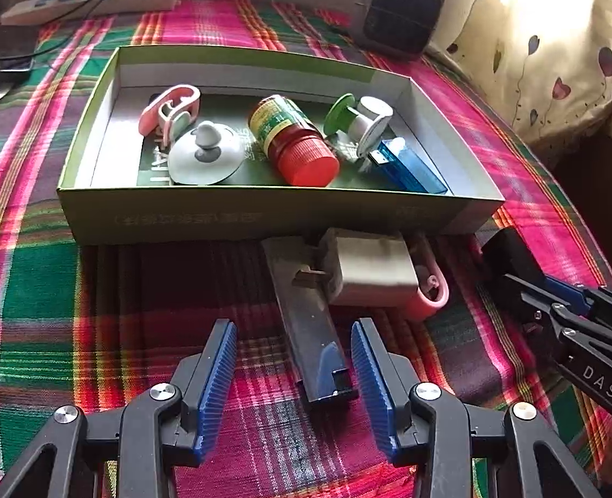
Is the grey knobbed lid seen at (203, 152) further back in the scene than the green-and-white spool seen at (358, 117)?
no
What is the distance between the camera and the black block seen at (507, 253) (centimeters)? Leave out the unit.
18.2
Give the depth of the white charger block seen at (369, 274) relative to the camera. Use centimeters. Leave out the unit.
13.9
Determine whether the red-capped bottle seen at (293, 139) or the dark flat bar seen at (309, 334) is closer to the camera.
dark flat bar
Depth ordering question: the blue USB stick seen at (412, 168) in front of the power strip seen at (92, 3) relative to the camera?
yes
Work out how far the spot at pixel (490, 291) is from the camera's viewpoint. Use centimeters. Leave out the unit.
18.8
